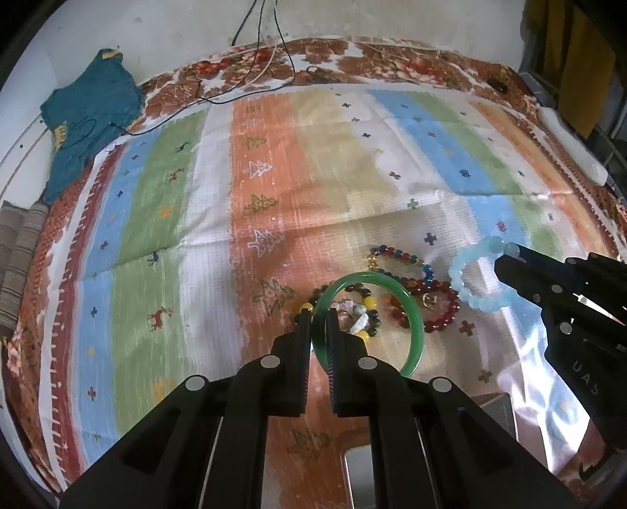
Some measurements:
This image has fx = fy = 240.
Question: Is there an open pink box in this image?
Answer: No

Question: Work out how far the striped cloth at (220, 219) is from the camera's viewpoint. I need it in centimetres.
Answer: Approx. 28.6 cm

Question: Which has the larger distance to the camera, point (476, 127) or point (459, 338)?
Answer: Point (476, 127)

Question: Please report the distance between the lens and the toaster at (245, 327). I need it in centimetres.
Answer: Can't see any toaster

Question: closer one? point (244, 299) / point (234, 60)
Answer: Point (244, 299)

